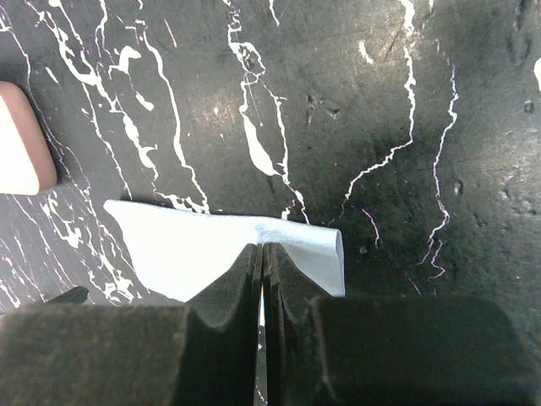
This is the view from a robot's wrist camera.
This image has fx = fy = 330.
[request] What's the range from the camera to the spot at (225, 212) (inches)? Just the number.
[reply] 6.5
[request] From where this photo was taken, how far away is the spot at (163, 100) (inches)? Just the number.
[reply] 6.1
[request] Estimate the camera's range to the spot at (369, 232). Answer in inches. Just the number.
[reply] 5.2
